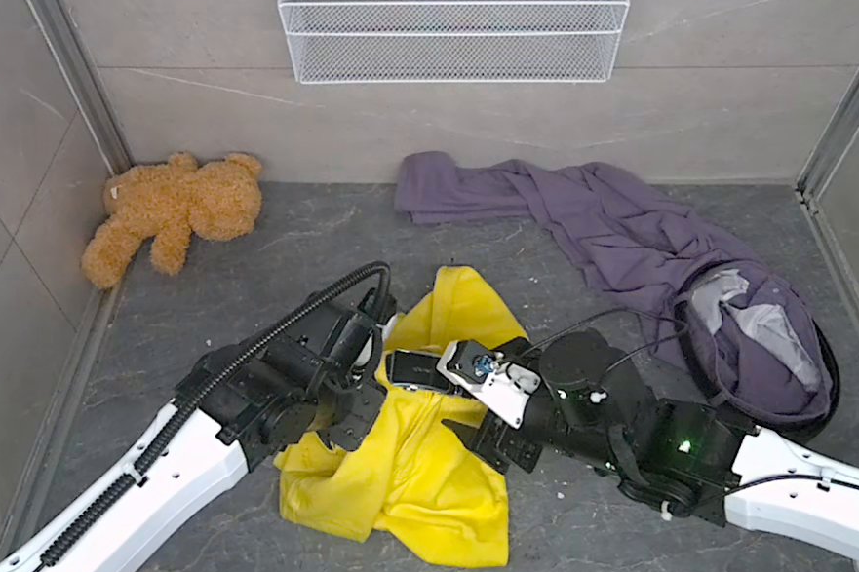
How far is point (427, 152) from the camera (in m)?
1.210
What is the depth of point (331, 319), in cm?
57.0
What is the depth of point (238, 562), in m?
0.842
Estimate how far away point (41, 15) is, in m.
0.971
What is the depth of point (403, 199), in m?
1.174
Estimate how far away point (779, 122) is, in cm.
117.5
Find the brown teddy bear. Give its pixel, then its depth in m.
(165, 204), 1.076 m
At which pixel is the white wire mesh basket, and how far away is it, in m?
(340, 28), 0.953 m
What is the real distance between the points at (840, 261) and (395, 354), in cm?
85.1
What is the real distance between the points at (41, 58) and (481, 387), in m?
0.820
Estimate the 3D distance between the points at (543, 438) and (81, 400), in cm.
69.6
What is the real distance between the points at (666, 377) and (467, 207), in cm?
41.6
